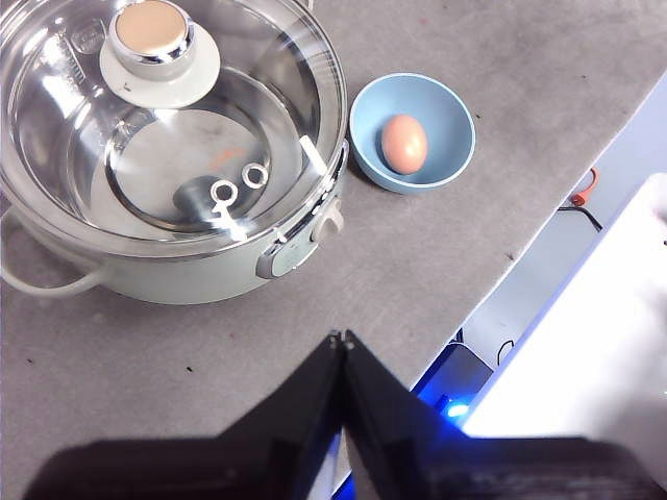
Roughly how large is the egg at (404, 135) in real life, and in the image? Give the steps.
True span ≈ 6.0 cm
Opposite edges: (404, 115), (404, 174)
Apparent span = 174 - 115 = 59 px
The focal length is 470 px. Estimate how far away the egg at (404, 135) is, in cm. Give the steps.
Depth = focal length × true span / apparent span = 470 × 6.0 / 59 = 47.8 cm
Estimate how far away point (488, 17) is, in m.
0.567
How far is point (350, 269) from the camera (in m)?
0.448
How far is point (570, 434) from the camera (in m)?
0.426
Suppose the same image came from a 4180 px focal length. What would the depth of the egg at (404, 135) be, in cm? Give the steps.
Depth = focal length × true span / apparent span = 4180 × 6.0 / 59 = 425.1 cm
